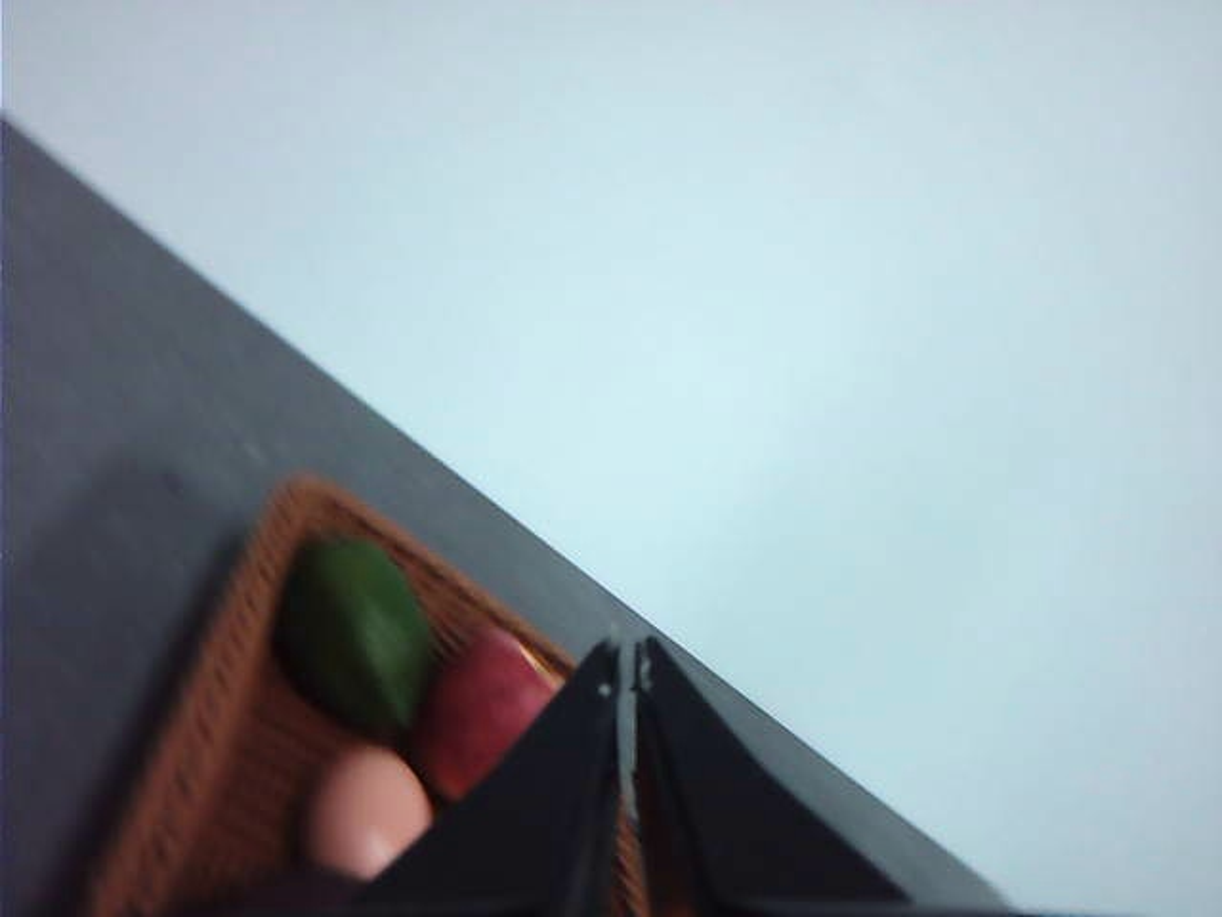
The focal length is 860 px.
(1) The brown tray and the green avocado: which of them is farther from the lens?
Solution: The green avocado
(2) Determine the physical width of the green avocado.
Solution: Around 6.6cm
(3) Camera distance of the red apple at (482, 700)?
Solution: Around 36.5cm
